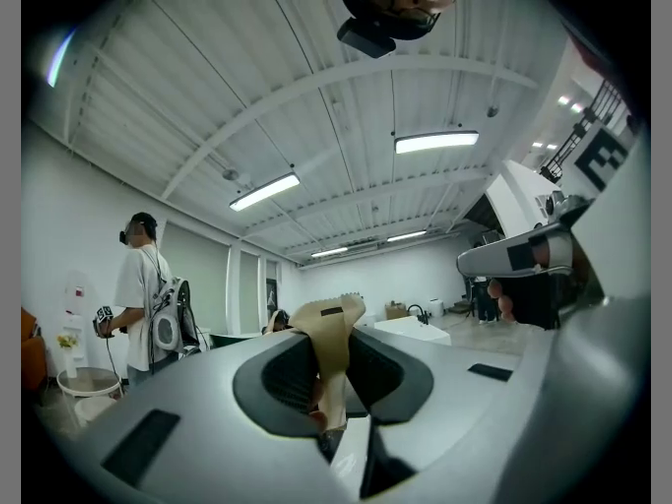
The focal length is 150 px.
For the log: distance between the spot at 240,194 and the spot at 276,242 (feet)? ~7.0 feet
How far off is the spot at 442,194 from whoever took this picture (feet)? ~9.1 feet
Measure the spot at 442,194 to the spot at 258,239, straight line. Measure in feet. ~15.2 feet
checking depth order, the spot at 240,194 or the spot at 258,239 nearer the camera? the spot at 240,194
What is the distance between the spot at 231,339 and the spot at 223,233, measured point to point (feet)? ~7.3 feet
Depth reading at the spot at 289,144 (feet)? ~5.0 feet
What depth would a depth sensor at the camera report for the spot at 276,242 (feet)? ~13.7 feet
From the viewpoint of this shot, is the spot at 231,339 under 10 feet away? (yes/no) yes
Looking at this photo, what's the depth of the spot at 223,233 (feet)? ~9.5 feet
